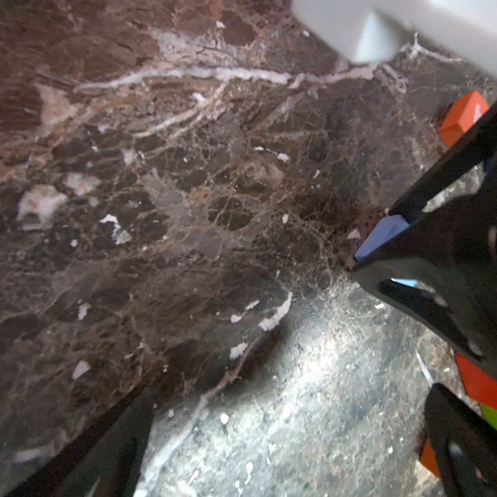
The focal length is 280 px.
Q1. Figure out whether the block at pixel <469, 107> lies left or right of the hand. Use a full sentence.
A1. From the hand's current position, the block at pixel <469, 107> is to the right.

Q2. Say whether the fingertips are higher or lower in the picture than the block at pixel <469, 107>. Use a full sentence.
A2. In the picture, the fingertips appear lower than the block at pixel <469, 107>.

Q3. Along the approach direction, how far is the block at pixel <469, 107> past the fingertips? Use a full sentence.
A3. Depth-wise, along the approach, the block at pixel <469, 107> lies in front of the fingers by 124 millimeters.

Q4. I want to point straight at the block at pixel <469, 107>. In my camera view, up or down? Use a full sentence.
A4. In image space, the end effector points at the block at pixel <469, 107> after moving up.

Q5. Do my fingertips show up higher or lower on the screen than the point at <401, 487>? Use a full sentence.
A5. In the frame, the fingertips appear higher than the point at <401, 487>.

